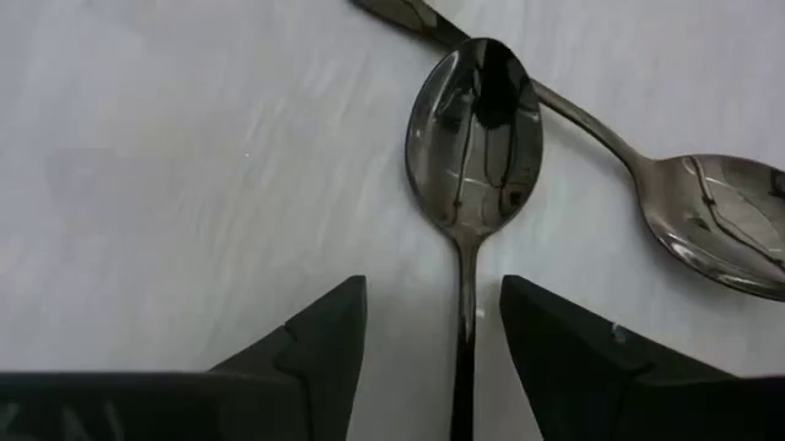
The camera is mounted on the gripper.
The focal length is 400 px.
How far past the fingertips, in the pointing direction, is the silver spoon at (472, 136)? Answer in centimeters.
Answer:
Estimated 1.5 centimeters.
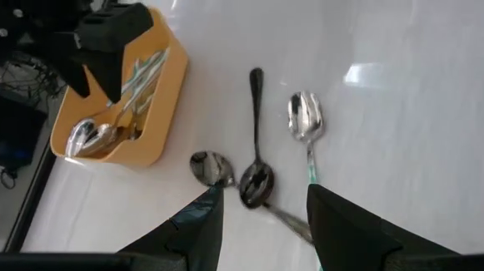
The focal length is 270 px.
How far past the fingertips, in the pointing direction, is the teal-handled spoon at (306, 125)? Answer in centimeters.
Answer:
Estimated 17.0 centimeters.
